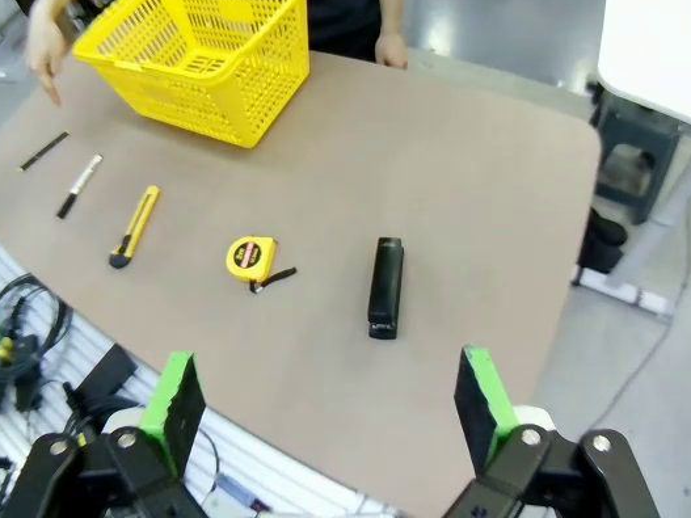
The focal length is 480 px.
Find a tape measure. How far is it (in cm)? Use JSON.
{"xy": [249, 259], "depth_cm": 61.3}
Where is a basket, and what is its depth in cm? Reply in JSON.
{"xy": [202, 46], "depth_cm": 89.1}
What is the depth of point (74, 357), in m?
0.767
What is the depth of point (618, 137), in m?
1.296
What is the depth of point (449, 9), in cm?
228.2
